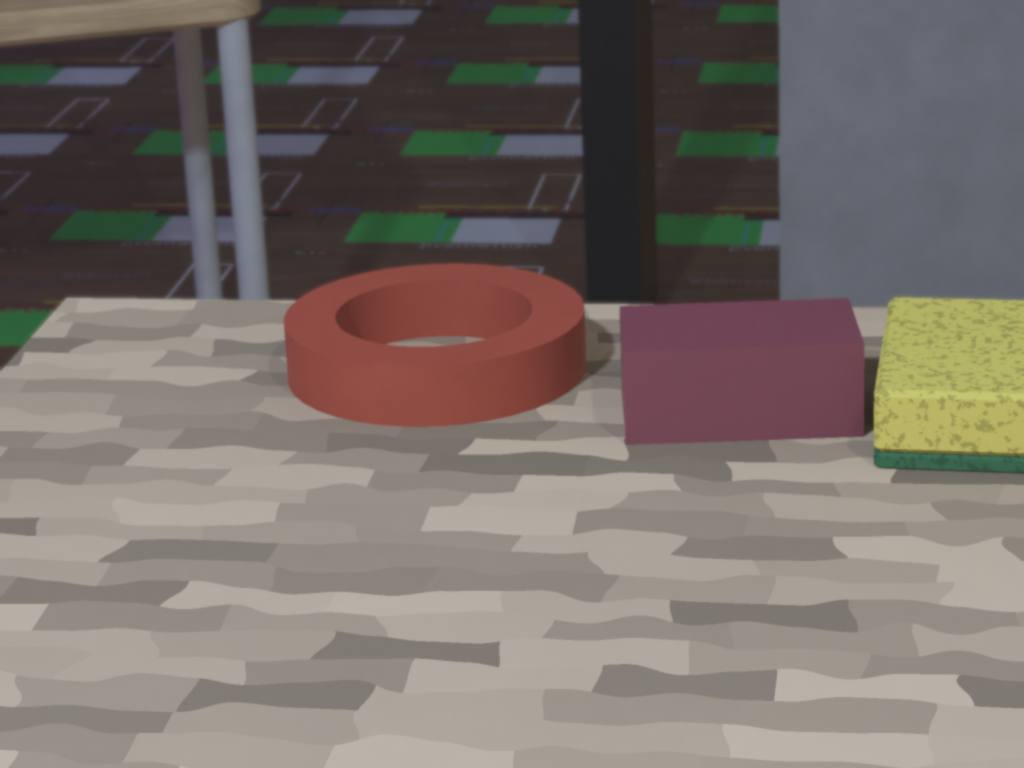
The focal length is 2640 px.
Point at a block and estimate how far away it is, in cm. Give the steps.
Location: (741, 371)
Edges: (621, 375), (863, 367)
Span in pixels = √((863 - 621)² + (375 - 367)²) = 242 px
Real span ≈ 8.6 cm
Distance = focal length × real span / span in pixels = 2640 × 8.6 / 242 = 93.8 cm
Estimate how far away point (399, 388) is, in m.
0.964
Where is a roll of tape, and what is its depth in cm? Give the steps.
Location: (435, 373)
Edges: (286, 355), (585, 335)
Span in pixels = √((585 - 286)² + (355 - 335)²) = 300 px
Real span ≈ 11.3 cm
Distance = focal length × real span / span in pixels = 2640 × 11.3 / 300 = 99.4 cm
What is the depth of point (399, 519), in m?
0.891
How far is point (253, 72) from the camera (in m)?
3.935
